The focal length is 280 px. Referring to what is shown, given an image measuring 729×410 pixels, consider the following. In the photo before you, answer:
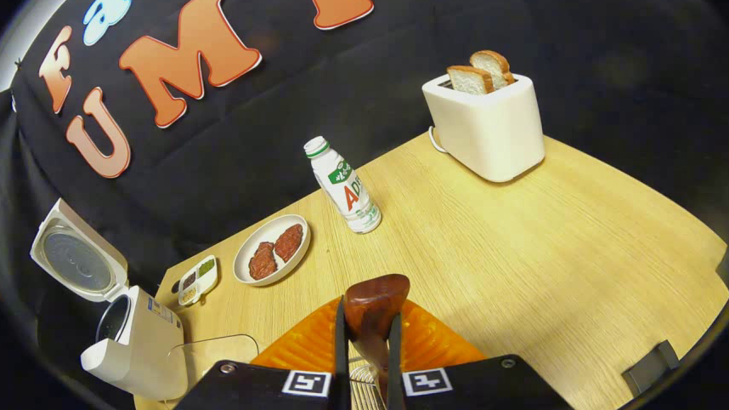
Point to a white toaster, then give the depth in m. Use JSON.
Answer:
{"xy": [488, 126], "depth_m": 0.328}

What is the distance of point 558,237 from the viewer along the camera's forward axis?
27.4cm

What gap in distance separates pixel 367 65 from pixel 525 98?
17.72 inches

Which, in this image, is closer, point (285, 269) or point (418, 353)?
point (418, 353)

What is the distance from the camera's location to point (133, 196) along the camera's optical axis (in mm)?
693

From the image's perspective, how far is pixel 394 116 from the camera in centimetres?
70.9

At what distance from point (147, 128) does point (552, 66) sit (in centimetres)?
121.3

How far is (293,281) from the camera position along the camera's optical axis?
464 mm

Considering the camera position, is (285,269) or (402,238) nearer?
(402,238)

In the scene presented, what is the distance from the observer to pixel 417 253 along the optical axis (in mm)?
382

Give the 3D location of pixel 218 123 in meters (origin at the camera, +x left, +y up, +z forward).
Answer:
(0.390, 0.236, 0.627)

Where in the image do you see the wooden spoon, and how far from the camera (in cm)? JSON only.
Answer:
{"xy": [374, 302], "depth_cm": 11.1}

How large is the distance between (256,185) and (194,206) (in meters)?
0.240

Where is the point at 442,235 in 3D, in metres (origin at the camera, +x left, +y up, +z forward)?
(-0.112, -0.051, 0.386)

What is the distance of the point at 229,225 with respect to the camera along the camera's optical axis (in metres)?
0.824

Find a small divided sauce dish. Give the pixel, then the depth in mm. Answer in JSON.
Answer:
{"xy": [197, 278], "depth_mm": 590}

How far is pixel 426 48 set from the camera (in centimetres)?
60.4

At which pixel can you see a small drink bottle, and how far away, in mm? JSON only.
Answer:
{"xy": [344, 185], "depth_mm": 422}

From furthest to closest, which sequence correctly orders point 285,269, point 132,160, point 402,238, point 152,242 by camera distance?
point 152,242 → point 132,160 → point 285,269 → point 402,238

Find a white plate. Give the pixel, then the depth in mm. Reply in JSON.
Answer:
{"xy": [282, 266], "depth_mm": 501}

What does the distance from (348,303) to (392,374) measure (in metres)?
0.044

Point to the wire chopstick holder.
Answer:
[361,403]

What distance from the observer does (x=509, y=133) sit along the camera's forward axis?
1.079ft
